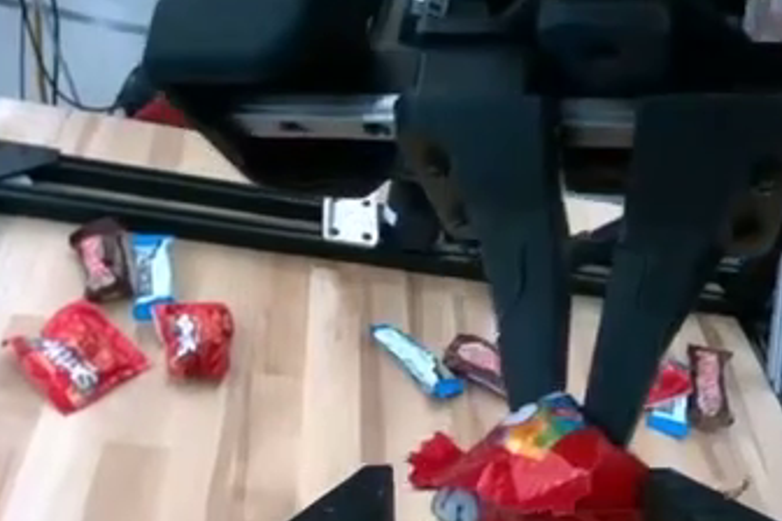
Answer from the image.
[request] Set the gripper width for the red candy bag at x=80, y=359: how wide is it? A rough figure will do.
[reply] 3 in
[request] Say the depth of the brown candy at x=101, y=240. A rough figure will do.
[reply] 24 in
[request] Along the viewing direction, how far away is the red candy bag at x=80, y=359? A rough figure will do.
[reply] 21 in
